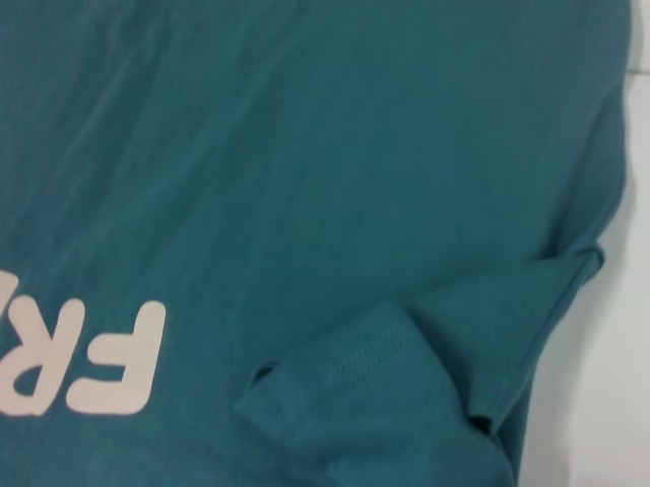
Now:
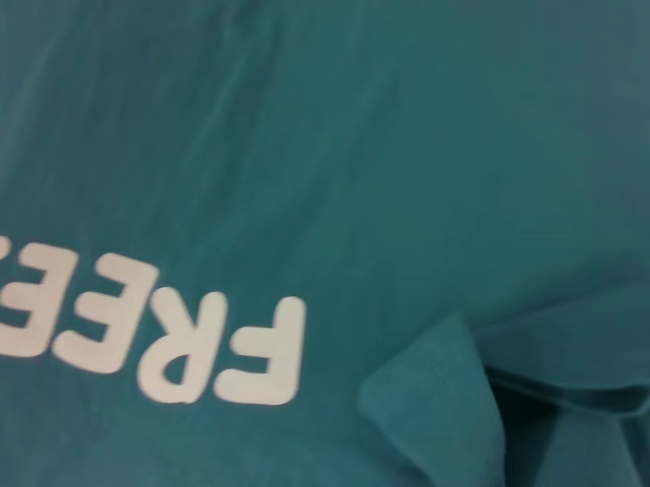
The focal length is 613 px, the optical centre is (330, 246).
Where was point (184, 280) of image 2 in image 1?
[43, 288]
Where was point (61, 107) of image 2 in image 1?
out of view
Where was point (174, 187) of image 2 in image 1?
[43, 193]
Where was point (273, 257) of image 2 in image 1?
[138, 261]
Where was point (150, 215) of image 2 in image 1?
[16, 222]
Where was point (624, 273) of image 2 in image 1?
[487, 265]
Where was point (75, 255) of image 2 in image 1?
out of view
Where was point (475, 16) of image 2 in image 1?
[356, 19]
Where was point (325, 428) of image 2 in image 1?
[177, 437]
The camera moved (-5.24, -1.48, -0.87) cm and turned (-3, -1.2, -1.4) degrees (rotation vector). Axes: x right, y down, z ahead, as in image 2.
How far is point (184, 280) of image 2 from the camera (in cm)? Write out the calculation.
Match in image 1: (43, 288)
Lens distortion: small
Without the rotation = (43, 288) rotated by (3, 1.2, 1.4) degrees = (58, 249)
Parallax in x = 58 - 184 = -126 px
Pixels from centre = 58 - 330 = -272 px
Depth = (focal length * move right - pixels from centre * move ahead) / parallax = (613 * (-5.24) - (-272) * (-0.87)) / (-126) = (-3212.12 - 236.64) / (-126) = -3448.76 / (-126) = 27.4 cm
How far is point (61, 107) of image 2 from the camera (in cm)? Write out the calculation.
Match in image 1: out of view, so can't triangulate
Estimated depth ~ 33.7 cm
